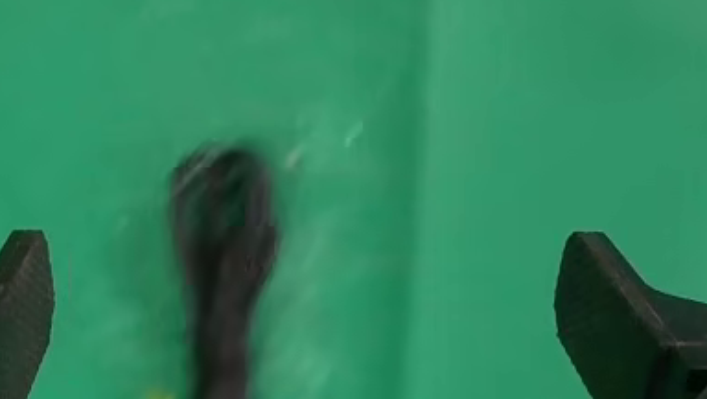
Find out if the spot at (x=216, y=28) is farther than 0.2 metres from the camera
yes
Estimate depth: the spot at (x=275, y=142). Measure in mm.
Roughly 329 millimetres from the viewpoint.
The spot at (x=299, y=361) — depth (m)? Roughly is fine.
0.33 metres from the camera.
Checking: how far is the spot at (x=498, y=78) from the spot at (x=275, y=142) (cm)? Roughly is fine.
About 10 centimetres apart.
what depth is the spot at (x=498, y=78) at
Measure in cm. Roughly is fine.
Estimated at 34 centimetres.
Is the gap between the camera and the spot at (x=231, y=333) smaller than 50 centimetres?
yes
